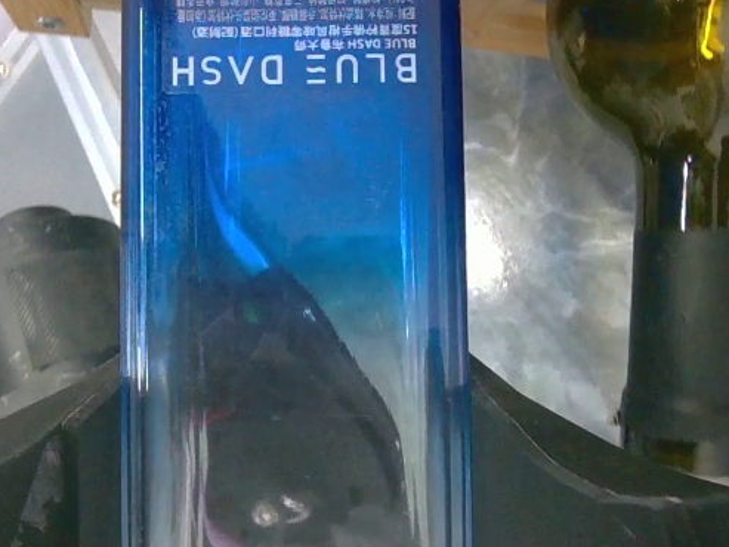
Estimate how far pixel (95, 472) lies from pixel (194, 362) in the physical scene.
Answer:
2.3cm
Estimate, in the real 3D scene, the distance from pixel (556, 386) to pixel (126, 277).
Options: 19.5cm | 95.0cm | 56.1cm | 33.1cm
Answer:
19.5cm
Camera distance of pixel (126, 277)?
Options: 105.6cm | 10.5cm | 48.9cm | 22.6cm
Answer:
10.5cm
